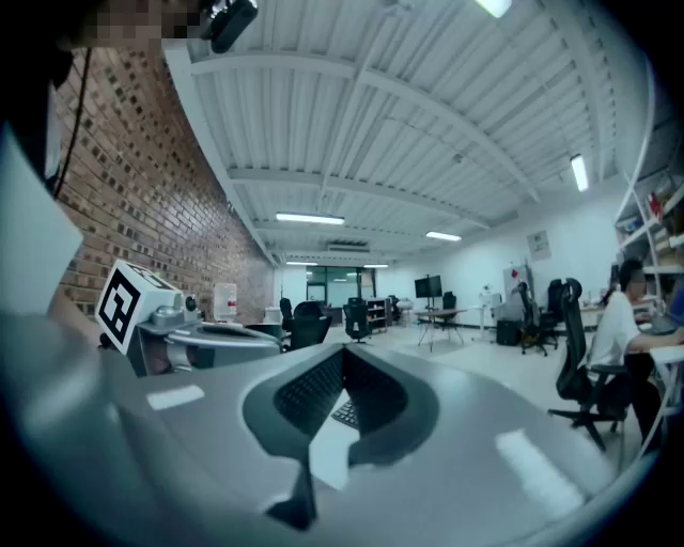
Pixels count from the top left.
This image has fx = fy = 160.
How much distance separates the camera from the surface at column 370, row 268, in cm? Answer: It's roughly 500.5 centimetres from the lens.
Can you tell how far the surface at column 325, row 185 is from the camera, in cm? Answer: That's 206.2 centimetres.
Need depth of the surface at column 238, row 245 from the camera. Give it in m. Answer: Looks like 2.317 metres.
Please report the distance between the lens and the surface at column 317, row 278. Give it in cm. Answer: Around 461.0 centimetres.
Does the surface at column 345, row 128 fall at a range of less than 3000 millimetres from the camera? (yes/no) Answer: Yes
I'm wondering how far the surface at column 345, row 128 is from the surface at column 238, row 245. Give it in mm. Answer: It comes to 2248 millimetres.
